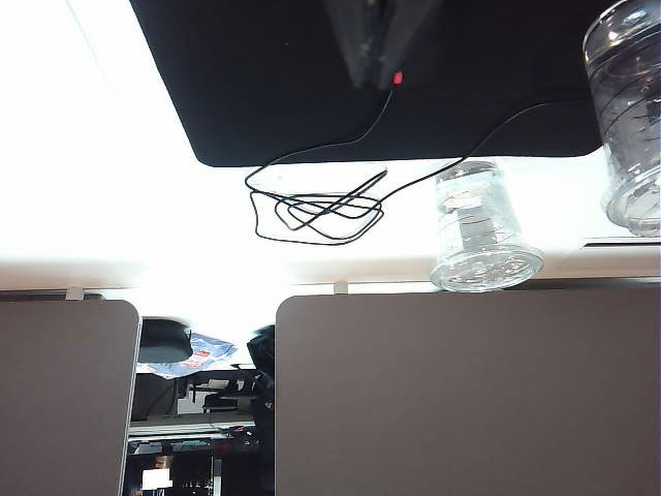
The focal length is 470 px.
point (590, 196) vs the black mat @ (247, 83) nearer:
the black mat @ (247, 83)
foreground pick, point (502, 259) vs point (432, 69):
point (432, 69)
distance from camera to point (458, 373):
26.3 inches
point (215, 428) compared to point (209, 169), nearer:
point (209, 169)
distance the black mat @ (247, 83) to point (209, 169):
4.9 inches
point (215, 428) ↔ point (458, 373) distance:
119.4 inches
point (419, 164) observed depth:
17.4 inches
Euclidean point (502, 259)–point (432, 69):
6.8 inches
